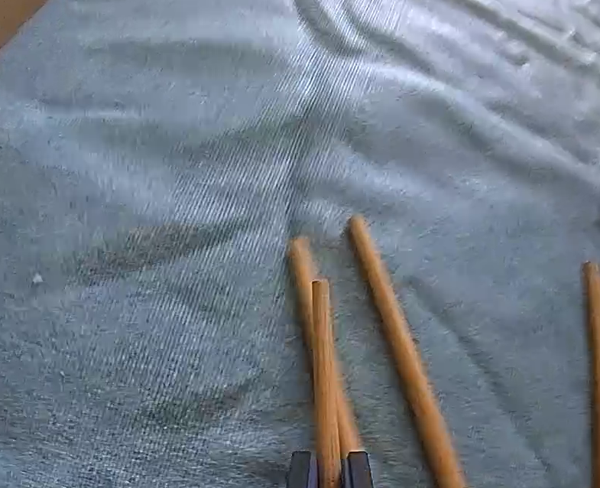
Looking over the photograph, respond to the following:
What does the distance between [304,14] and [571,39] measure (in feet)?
0.65

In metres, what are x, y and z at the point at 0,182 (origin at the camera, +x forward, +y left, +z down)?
(0.140, 0.104, -0.027)

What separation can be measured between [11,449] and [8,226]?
7.1 centimetres

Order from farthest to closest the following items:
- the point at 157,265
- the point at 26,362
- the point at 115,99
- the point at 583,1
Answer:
the point at 583,1 > the point at 115,99 > the point at 157,265 > the point at 26,362

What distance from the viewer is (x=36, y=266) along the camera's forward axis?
13.2 centimetres

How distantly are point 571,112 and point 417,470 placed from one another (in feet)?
0.70

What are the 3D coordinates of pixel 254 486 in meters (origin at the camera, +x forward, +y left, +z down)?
(0.119, 0.014, 0.067)

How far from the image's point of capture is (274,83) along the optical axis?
182 mm

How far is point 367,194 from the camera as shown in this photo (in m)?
0.17

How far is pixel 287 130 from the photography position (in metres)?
0.17

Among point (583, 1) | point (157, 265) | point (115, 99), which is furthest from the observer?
point (583, 1)

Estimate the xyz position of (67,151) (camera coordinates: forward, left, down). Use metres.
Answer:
(0.151, 0.081, -0.036)

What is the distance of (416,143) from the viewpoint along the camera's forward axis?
185 mm

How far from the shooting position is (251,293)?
14.3cm

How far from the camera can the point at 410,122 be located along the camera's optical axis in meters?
0.19

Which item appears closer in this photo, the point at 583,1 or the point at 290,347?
the point at 290,347

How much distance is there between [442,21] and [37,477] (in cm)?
27.1

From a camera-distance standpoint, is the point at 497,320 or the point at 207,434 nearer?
the point at 207,434

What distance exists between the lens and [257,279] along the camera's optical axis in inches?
5.74

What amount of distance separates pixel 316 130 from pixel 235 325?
8.1 centimetres

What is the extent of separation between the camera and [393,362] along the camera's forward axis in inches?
5.66

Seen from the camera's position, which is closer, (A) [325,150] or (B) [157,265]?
(B) [157,265]

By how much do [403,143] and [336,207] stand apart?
4.5 cm
